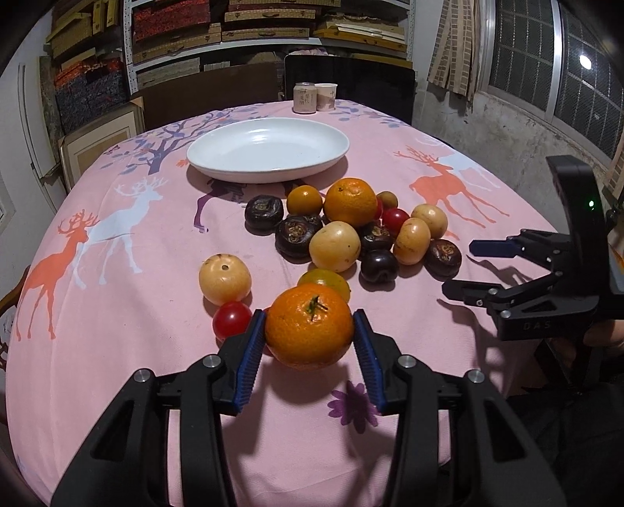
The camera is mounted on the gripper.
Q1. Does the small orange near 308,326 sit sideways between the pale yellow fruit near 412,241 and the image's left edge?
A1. yes

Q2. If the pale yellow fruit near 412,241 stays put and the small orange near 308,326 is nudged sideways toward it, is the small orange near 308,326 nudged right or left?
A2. right

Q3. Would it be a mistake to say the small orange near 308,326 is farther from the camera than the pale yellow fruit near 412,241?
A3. yes

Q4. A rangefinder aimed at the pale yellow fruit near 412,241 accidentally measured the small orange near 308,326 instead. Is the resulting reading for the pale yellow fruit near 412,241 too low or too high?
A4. too low

